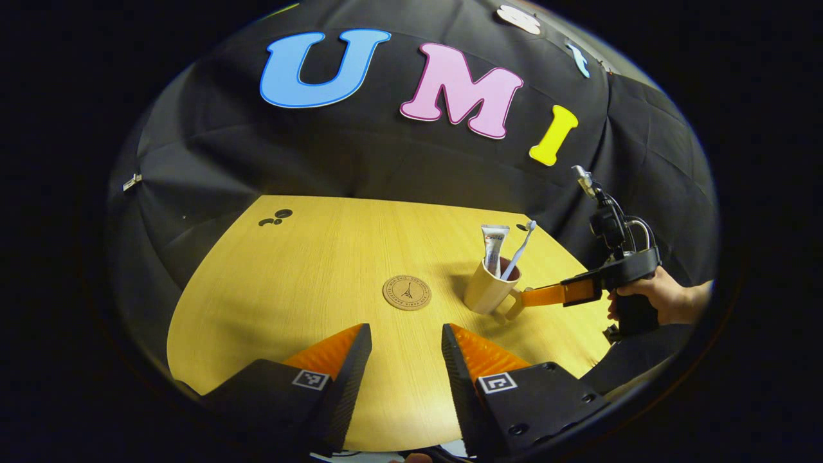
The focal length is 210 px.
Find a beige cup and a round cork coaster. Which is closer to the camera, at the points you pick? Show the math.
Beige cup: pixel (487, 290), depth ~ 33.3 cm
Round cork coaster: pixel (407, 293), depth ~ 37.3 cm
Compare the depths: 33.3 < 37.3
Closer: beige cup
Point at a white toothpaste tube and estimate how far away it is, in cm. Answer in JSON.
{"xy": [496, 232], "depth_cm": 32.9}
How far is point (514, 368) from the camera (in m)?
0.078
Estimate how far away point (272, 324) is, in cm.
24.9
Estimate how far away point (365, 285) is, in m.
0.373
